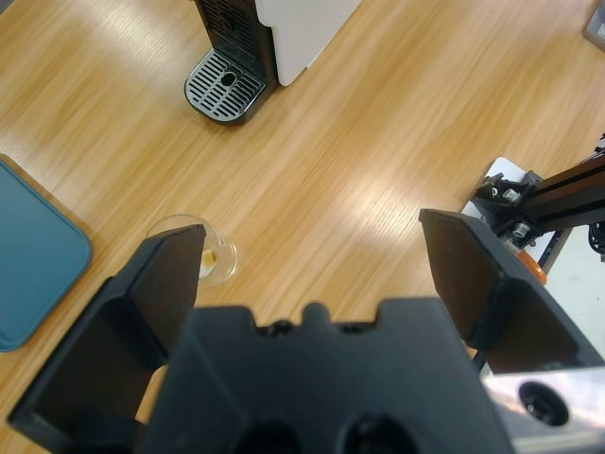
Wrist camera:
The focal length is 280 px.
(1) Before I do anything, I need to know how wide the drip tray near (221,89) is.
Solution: The drip tray near (221,89): about 8.2 centimetres.
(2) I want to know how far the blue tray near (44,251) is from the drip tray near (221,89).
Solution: Roughly 28.8 centimetres.
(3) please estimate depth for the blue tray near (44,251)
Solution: Close to 33.2 centimetres.
